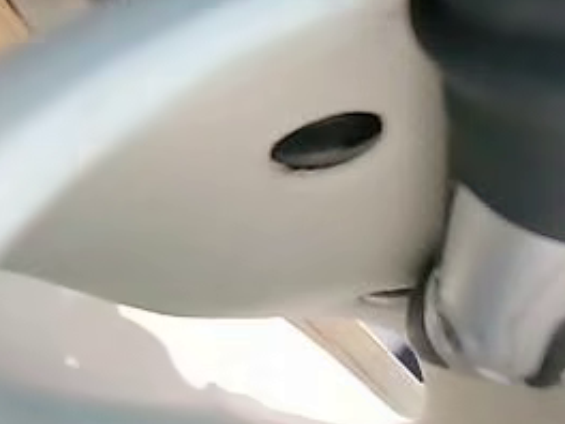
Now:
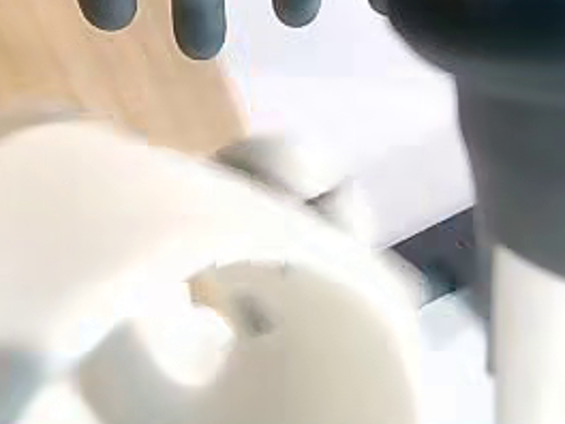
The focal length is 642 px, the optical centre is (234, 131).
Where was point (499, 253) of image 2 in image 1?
on the gripper
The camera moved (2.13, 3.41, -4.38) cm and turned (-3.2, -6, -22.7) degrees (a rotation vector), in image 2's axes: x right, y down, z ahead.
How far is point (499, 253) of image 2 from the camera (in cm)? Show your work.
Match in image 1: it moves with the camera, so can't triangulate
Depth by eye ≈ 6.7 cm
